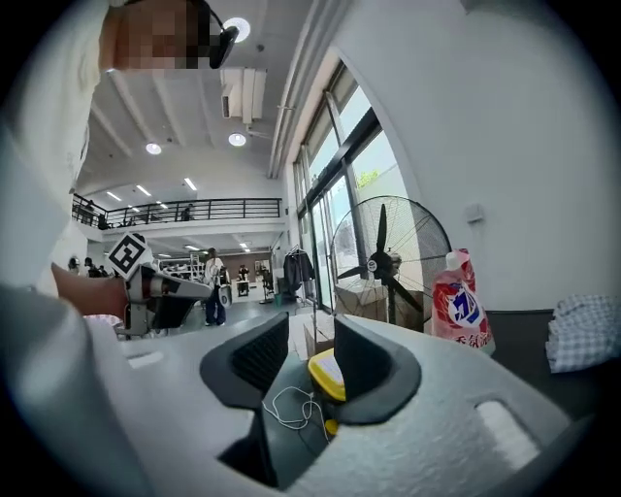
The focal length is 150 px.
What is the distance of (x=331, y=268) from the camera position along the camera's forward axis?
240.0 centimetres

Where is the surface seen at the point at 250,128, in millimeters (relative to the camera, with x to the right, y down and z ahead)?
(-1645, -3146, 3305)

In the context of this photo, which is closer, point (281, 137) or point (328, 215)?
point (328, 215)

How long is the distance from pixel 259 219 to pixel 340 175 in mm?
2929

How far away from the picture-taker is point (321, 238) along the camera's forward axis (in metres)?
2.842

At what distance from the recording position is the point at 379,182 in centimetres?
141.4

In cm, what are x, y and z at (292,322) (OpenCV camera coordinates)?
(-31.7, 143.4, 241.9)

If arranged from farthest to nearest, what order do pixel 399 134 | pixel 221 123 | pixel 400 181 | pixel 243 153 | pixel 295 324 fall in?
1. pixel 243 153
2. pixel 221 123
3. pixel 295 324
4. pixel 400 181
5. pixel 399 134

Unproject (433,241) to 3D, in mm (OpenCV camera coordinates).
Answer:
(538, -5, 534)

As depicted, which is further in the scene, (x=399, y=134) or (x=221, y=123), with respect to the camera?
(x=221, y=123)

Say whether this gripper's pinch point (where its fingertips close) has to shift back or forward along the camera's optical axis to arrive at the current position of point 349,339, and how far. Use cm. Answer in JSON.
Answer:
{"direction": "back", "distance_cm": 2.4}

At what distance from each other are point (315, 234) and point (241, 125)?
3606mm

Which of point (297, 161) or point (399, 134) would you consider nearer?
point (399, 134)

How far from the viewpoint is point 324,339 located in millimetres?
1031

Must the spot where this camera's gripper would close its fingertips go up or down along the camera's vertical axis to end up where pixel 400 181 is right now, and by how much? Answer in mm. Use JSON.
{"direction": "up", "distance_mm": 616}

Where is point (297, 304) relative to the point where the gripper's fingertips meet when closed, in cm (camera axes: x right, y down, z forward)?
(-31.7, 149.4, 339.0)

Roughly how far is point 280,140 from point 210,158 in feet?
7.803

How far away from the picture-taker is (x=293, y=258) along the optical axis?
3.117 metres

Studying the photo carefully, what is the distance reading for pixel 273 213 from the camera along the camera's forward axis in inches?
177.09

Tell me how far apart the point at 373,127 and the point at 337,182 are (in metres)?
0.985

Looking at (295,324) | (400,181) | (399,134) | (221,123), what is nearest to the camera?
(399,134)

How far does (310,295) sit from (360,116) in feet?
11.687

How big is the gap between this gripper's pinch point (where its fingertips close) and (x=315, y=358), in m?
0.840

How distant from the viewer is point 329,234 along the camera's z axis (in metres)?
2.498

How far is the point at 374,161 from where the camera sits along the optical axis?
1.447 meters

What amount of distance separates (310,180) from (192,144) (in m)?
3.824

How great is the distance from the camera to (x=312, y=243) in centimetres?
315.8
